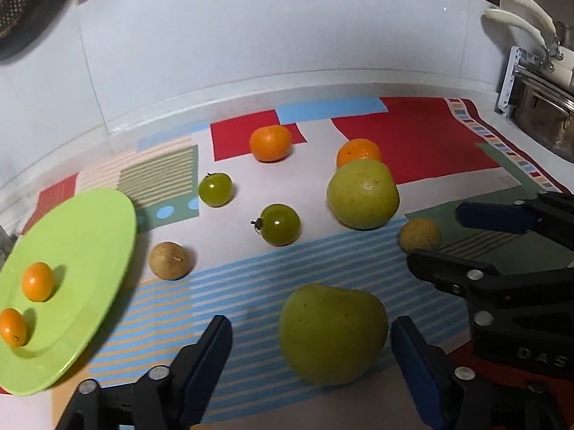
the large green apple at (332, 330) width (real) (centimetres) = 4.5
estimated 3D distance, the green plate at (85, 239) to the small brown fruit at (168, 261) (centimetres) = 12.6
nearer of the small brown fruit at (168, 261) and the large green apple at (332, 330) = large green apple
